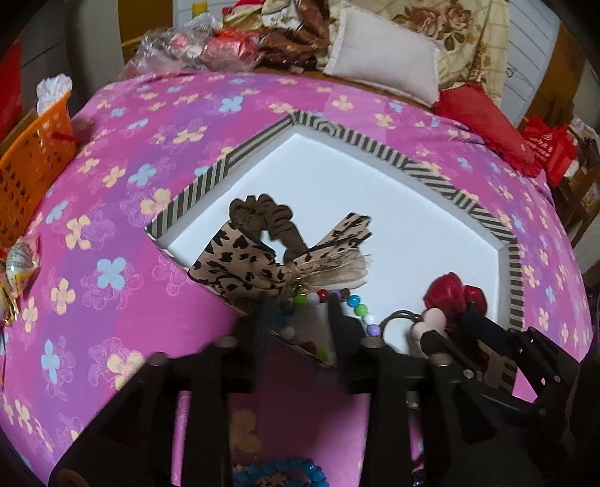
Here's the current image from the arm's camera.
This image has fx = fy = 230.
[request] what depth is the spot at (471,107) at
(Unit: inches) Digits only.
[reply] 18.4
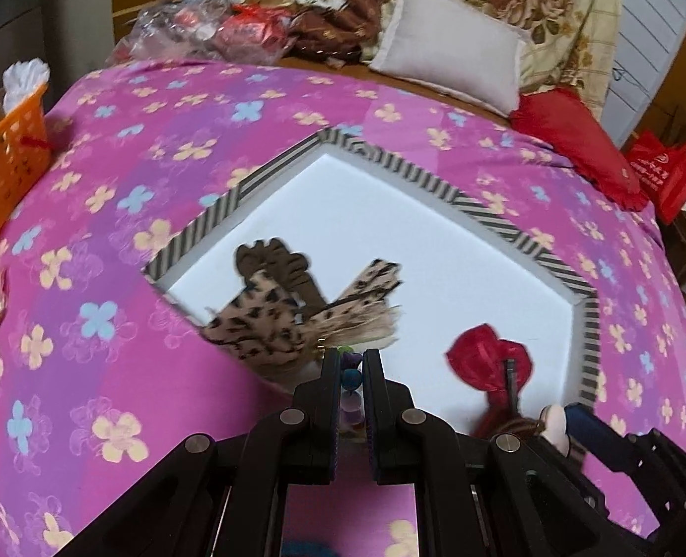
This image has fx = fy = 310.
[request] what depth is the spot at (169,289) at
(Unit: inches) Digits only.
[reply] 7.8
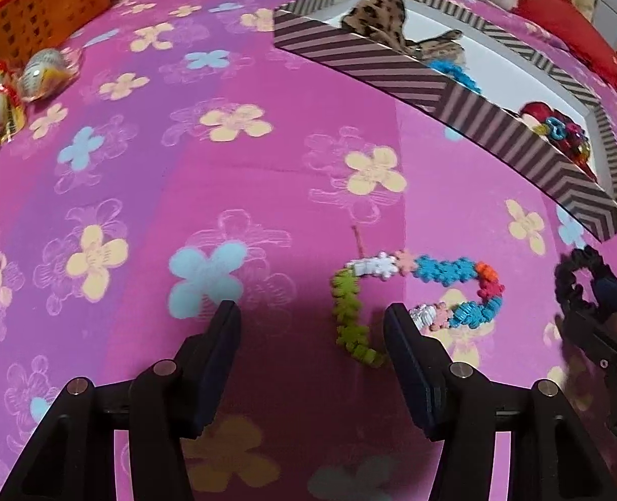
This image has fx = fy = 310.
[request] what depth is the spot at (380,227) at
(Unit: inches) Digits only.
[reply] 6.1
